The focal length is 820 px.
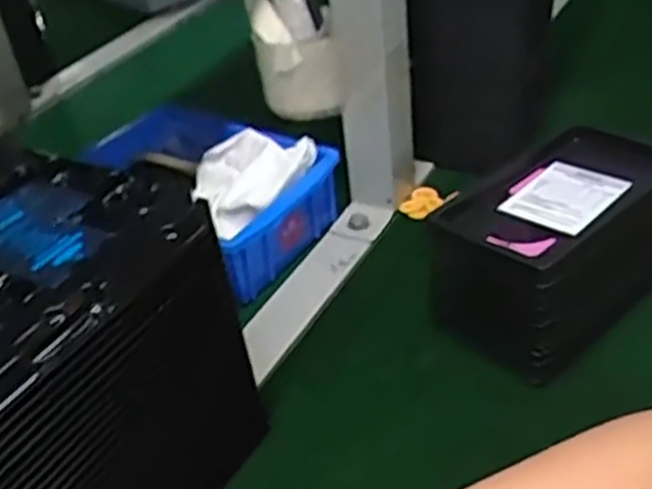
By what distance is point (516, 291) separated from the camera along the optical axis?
0.465m

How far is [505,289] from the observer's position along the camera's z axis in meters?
0.474

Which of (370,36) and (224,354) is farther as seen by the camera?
(370,36)

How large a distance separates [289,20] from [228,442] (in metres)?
0.360

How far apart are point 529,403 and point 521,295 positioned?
0.078m

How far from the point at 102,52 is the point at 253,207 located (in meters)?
0.809

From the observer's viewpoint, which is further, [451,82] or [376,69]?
[451,82]

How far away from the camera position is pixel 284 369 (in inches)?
20.39

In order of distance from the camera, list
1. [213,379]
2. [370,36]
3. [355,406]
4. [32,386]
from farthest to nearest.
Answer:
[370,36], [355,406], [213,379], [32,386]

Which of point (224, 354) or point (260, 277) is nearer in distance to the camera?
point (224, 354)

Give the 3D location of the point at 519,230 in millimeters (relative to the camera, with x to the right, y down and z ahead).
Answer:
(119, -8, 499)

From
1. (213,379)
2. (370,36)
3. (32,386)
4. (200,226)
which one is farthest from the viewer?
(370,36)

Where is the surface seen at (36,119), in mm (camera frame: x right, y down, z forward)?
(-324, -140, 923)

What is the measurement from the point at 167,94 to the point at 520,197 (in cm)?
56.4

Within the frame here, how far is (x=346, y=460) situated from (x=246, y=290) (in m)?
0.154

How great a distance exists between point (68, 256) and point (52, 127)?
59.3cm

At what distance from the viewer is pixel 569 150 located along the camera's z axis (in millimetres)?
548

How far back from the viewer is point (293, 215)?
0.612m

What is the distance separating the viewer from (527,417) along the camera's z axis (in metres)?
0.495

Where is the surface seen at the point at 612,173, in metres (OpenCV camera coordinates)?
(0.186, -0.046, 0.526)

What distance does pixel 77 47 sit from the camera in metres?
1.302

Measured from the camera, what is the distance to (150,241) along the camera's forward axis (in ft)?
1.287

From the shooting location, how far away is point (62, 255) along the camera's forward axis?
1.299ft
